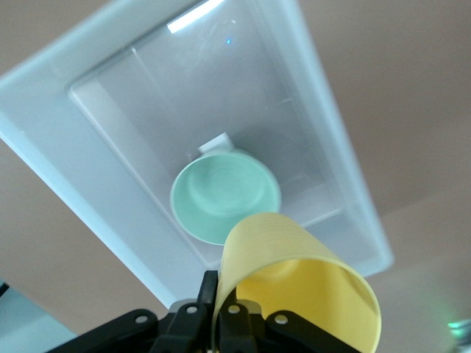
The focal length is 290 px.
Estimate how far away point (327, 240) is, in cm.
36.7
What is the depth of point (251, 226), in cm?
18.9
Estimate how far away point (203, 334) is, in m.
0.113
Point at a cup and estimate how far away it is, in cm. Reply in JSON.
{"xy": [294, 282], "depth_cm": 21.5}
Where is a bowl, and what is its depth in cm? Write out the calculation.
Location: (224, 194)
Edges: (177, 220), (266, 166)
Span in pixels = sqrt((266 - 177)^2 + (220 - 166)^2) = 104 px
Actual span: about 11.9 cm
Distance = focal length * actual span / span in pixels = 290 * 11.9 / 104 = 33.2 cm
